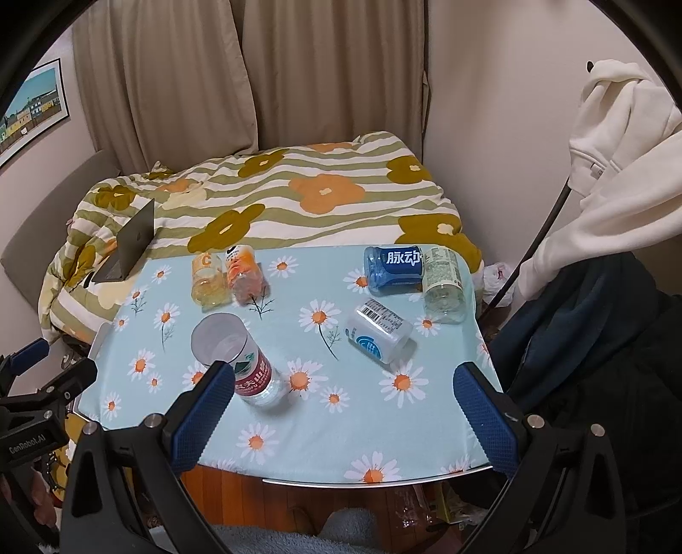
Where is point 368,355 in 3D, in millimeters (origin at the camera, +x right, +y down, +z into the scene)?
(37, 89, 348)

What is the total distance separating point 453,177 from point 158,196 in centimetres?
143.7

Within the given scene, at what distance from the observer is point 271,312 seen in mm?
400

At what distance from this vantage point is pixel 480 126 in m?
0.755

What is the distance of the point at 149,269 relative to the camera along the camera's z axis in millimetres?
481

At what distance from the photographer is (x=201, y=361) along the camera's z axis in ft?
0.708

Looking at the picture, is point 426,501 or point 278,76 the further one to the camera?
point 278,76

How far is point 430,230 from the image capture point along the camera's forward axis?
612mm

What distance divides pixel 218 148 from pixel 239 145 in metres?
0.146

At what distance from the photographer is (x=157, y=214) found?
944 mm

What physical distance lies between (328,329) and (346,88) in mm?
1468

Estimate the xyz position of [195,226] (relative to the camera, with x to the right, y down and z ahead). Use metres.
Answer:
(-0.582, -0.253, 0.900)

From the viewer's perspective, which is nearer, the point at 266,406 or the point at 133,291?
the point at 266,406

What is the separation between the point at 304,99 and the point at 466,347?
1505mm

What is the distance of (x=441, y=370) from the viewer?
0.326 meters

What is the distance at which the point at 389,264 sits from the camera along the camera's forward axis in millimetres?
380

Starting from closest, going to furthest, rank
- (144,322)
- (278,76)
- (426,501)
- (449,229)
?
(144,322) < (449,229) < (426,501) < (278,76)

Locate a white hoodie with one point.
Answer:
[618,149]
